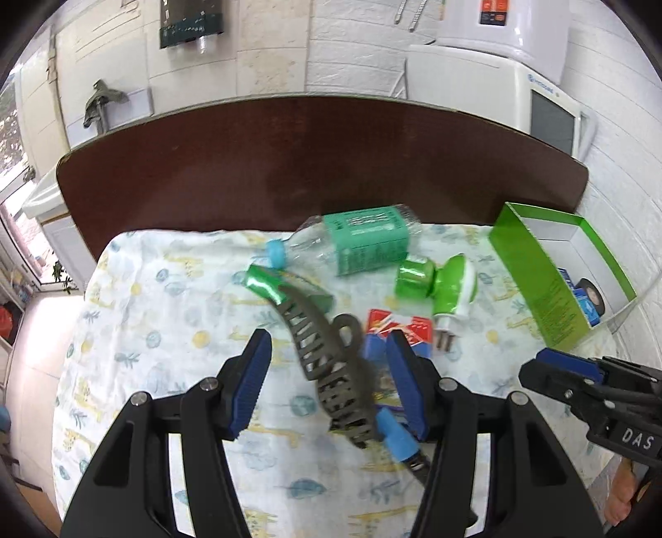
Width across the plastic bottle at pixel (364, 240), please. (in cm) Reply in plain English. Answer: The plastic bottle at pixel (364, 240) is roughly 6 centimetres across.
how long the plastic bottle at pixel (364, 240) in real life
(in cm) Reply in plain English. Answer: In the real world, the longest dimension of the plastic bottle at pixel (364, 240) is about 15 centimetres.
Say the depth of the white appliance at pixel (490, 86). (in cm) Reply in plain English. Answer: In camera coordinates, the white appliance at pixel (490, 86) has a depth of 26 centimetres.
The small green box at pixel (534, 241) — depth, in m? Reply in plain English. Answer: From where the picture was taken, the small green box at pixel (534, 241) is about 0.23 metres away.
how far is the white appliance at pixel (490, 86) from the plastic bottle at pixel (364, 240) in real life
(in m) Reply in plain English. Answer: The distance of the plastic bottle at pixel (364, 240) from the white appliance at pixel (490, 86) is about 0.34 metres.
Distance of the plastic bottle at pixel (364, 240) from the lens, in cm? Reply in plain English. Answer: Relative to the camera, the plastic bottle at pixel (364, 240) sits at a depth of 23 centimetres.
